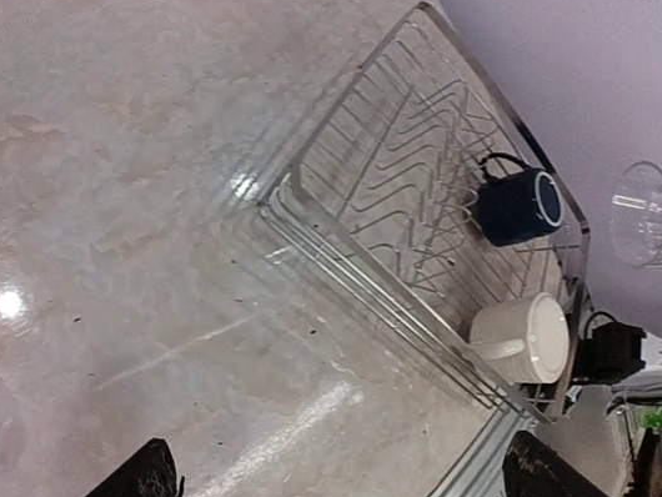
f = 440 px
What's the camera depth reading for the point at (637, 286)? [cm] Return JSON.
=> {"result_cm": 68.0}
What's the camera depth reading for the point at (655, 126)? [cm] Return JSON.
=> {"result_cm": 55.6}
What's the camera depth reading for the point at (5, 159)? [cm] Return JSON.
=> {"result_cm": 26.1}
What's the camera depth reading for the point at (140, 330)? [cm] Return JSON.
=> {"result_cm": 30.4}
